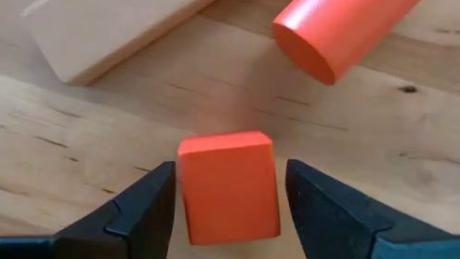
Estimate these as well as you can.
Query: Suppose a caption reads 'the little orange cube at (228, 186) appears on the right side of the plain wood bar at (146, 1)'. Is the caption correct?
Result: yes
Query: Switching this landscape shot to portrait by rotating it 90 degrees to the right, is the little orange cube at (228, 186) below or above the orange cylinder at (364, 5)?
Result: above
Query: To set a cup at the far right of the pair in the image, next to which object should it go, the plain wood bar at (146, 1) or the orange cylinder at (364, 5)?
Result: the orange cylinder
